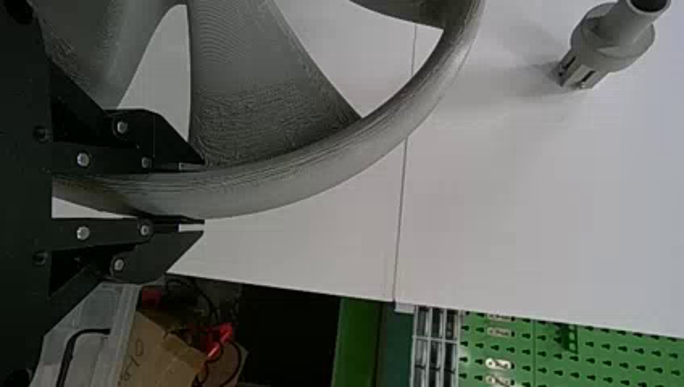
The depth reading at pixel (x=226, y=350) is 81.0 centimetres.
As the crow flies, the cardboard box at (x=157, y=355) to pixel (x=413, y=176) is 62.0 centimetres.
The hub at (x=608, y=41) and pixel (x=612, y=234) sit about 19.9 centimetres from each other.
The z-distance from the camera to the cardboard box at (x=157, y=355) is 67.6 centimetres.
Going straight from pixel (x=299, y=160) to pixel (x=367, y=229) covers 27.9 centimetres.
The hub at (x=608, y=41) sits 33.6 centimetres from the camera.
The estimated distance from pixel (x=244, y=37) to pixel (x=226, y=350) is 82.0 centimetres.
